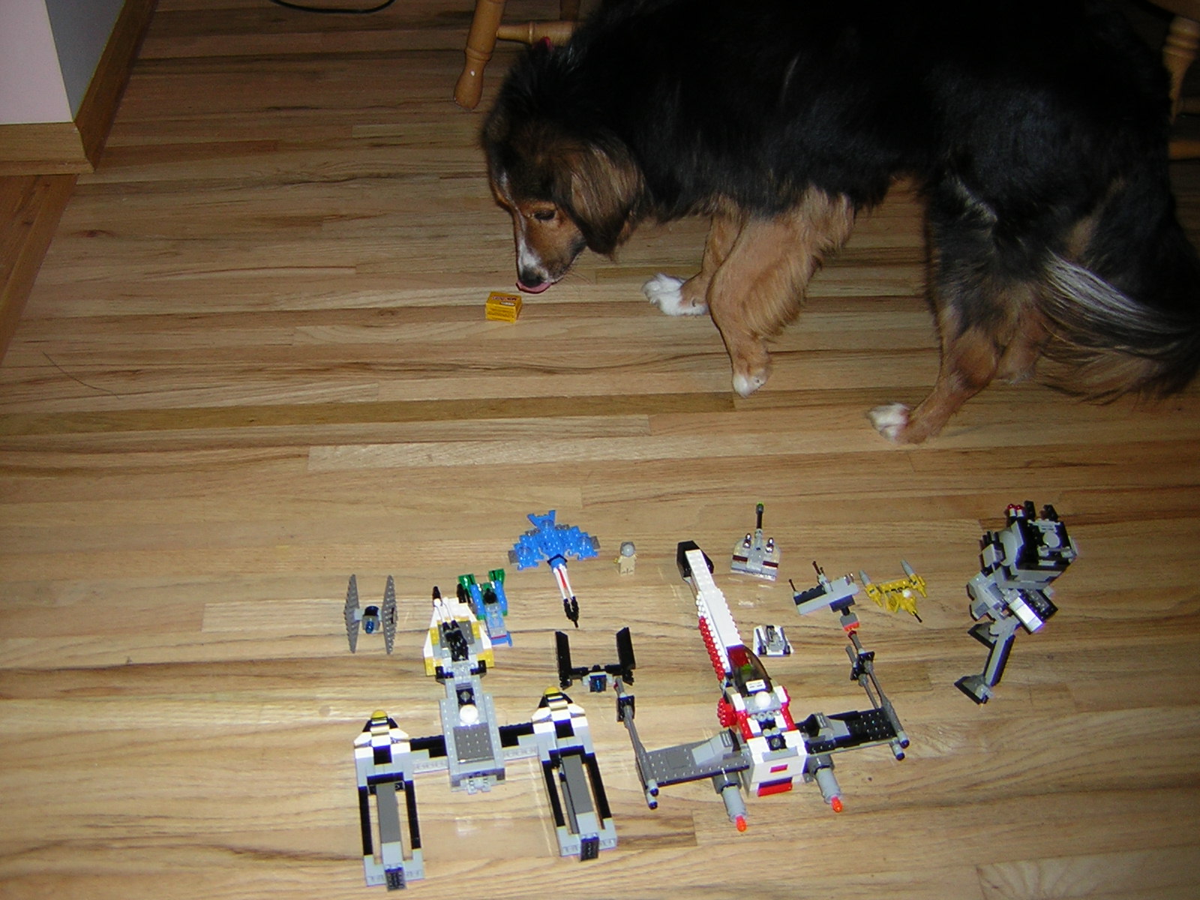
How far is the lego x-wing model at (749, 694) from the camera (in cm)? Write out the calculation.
Opposite edges: (562, 686), (880, 686)
Actual size ≈ 30.5 cm
Apparent size = 880 − 562 = 318 px
Focal length ≈ 1250 px
Depth = focal length × actual size ÷ apparent size = 1250 × 30.5 ÷ 318 = 119.9 cm
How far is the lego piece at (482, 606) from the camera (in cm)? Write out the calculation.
Opposite edges: (489, 571), (497, 645)
Actual size ≈ 7.5 cm
Apparent size = √((497 − 489)² + (645 − 571)²) = 74 px
Depth = focal length × actual size ÷ apparent size = 1250 × 7.5 ÷ 74 = 126.7 cm
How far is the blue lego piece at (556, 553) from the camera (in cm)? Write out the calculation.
Opposite edges: (529, 514), (575, 626)
Actual size ≈ 12.6 cm
Apparent size = √((575 − 529)² + (626 − 514)²) = 121 px
Depth = focal length × actual size ÷ apparent size = 1250 × 12.6 ÷ 121 = 130.2 cm
